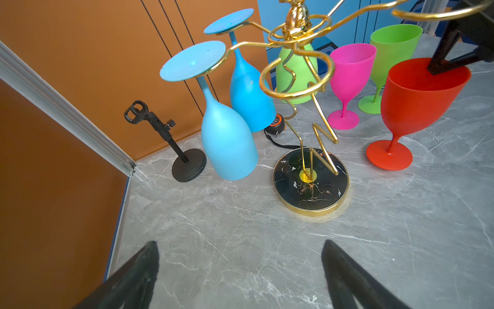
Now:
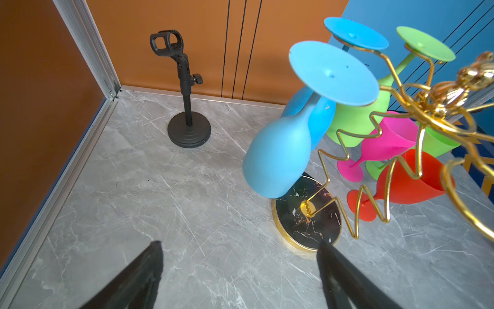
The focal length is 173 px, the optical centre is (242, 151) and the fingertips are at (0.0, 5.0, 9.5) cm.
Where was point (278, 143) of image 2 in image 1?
[208, 131]
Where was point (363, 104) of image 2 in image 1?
[211, 64]
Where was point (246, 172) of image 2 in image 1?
[216, 168]
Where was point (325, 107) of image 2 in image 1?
[250, 83]
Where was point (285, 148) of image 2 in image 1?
[214, 131]
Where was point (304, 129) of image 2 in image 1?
[216, 108]
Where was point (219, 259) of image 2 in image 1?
[241, 257]
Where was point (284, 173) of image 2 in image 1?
[232, 151]
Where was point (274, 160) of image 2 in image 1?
[216, 144]
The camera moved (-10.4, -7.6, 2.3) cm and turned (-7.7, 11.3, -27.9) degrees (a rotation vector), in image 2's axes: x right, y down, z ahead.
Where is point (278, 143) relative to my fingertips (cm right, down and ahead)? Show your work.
Same point in image 1: (208, 131)
Lens distortion: small
With the camera's turn undone = (208, 131) rotated by (7.7, -11.3, 27.9) degrees = (191, 82)
Disparity in x = 191 − 278 = -87 px
Pixels from centre = 191 − 242 = -51 px
Depth = (focal length × move right − pixels from centre × move ahead) / disparity = (173 × (-10.4) − (-51) × 2.3) / (-87) = (-1799.2 − (-117.3)) / (-87) = -1681.9 / (-87) = 19.3 cm
Right of the camera = (x − centre x) × depth / focal length = (278 − 242) × 19.3 / 173 = 4.0 cm
Down from the camera = (y − centre y) × depth / focal length = (143 − 151) × 19.3 / 173 = -0.9 cm
Offset = (right, down, depth) − fingertips = (4.0, -0.9, 19.3) − (0.0, 5.0, 9.5) = (4.0, -5.9, 9.8) cm
If I closed now, would that point be between the fingertips? no
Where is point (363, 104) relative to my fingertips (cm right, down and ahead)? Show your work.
Same point in image 1: (211, 64)
Lens distortion: small
With the camera's turn undone = (211, 64) rotated by (7.7, -11.3, 27.9) degrees = (228, 16)
Disparity in x = 228 − 363 = -135 px
Pixels from centre = 228 − 242 = -14 px
Depth = (focal length × move right − pixels from centre × move ahead) / disparity = (173 × (-10.4) − (-14) × 2.3) / (-135) = (-1799.2 − (-32.2)) / (-135) = -1767 / (-135) = 13.1 cm
Right of the camera ≈ 9.2 cm
Down from the camera ≈ -3.4 cm
Offset = (right, down, depth) − fingertips = (9.2, -3.4, 13.1) − (0.0, 5.0, 9.5) = (9.2, -8.4, 3.6) cm
If I closed now, would that point be between the fingertips? no
